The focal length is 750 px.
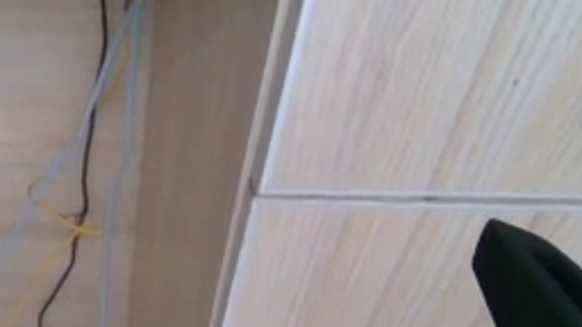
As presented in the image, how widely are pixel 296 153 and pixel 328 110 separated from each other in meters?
0.031

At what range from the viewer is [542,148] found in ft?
1.465

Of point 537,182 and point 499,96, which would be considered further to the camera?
point 537,182

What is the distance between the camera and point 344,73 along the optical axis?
15.07 inches

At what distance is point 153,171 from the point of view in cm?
79.1

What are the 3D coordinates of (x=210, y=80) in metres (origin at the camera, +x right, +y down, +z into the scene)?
(-0.054, -0.053, 0.501)

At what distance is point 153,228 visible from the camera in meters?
0.786

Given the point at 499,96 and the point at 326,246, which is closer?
the point at 499,96

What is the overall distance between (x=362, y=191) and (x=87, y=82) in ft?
1.632

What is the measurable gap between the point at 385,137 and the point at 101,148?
55.1cm

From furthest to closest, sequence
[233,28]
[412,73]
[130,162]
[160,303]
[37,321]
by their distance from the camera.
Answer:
[37,321] > [130,162] > [160,303] > [233,28] > [412,73]

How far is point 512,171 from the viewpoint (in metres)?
0.456

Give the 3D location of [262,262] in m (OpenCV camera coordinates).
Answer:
(-0.018, 0.061, 0.458)

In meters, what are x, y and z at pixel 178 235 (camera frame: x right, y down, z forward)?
(-0.093, 0.060, 0.618)

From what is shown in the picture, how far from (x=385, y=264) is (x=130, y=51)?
1.450ft

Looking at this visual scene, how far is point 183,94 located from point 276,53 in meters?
0.252

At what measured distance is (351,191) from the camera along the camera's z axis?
1.445ft

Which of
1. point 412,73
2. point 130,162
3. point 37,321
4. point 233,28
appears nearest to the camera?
point 412,73

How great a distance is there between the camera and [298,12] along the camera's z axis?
355 millimetres

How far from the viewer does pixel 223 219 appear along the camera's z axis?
46.0 centimetres

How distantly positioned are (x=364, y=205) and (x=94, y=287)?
700 millimetres

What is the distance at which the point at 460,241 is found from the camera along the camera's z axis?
487mm

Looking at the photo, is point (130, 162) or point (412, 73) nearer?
point (412, 73)
